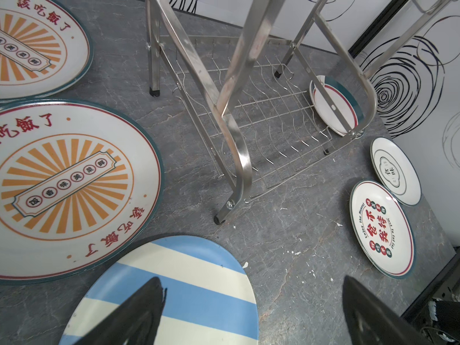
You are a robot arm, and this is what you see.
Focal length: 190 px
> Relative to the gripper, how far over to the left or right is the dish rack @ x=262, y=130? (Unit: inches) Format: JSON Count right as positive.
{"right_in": 0.9}
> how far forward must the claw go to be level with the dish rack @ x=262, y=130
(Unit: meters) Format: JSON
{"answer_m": 0.340}
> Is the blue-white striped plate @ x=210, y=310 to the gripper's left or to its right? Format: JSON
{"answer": "left"}
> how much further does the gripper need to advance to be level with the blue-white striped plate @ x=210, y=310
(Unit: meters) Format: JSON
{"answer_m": 0.085}
